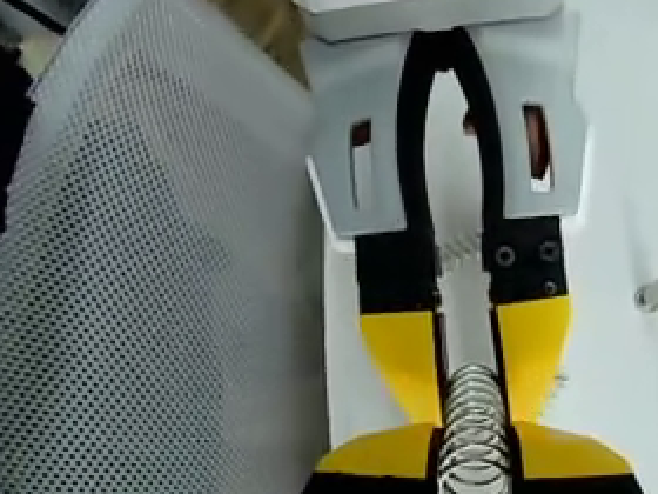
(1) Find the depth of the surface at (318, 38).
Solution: 13.7 cm
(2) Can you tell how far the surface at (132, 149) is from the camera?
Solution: 23.7 cm
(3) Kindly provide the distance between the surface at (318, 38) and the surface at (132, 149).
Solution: 14.0 cm
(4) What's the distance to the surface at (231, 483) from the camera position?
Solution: 25.9 cm
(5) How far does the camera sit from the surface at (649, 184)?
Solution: 26.7 cm
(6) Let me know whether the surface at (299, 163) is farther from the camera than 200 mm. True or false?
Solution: True
